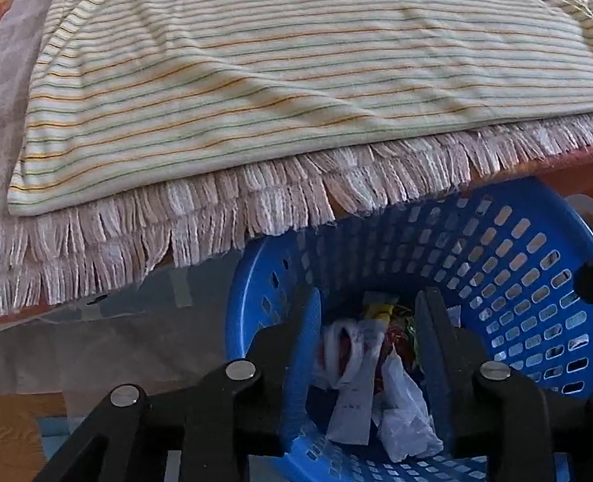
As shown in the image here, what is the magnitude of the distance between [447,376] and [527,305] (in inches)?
10.68

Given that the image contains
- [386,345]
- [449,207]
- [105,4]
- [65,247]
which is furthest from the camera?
[386,345]

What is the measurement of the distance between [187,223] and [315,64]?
110mm

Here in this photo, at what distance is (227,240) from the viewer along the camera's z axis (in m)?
0.164

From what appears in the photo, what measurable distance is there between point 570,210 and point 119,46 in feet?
1.050

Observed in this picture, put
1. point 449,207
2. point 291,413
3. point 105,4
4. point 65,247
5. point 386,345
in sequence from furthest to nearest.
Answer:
point 386,345 > point 449,207 > point 105,4 > point 65,247 > point 291,413

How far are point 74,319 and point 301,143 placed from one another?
44.8cm

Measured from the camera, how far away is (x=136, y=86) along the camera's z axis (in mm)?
193

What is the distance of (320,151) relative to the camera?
177 mm

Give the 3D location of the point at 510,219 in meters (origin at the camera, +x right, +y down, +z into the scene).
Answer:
(0.164, -0.014, 0.268)

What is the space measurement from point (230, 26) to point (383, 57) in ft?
0.311

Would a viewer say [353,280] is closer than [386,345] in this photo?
No

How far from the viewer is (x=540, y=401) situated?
61mm

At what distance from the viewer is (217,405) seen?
7.3 cm

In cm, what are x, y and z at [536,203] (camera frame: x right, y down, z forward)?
(16.9, -2.4, 23.8)

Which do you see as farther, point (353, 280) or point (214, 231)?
point (353, 280)

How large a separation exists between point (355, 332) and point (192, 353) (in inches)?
7.84

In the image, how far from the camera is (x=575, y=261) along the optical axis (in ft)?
0.734

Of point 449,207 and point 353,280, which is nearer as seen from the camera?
point 449,207

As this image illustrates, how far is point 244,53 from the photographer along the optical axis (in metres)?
0.200

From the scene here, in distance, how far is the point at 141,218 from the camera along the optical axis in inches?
6.53

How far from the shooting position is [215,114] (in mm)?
184

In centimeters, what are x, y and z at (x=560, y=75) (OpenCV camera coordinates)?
(17.7, -11.1, 20.1)
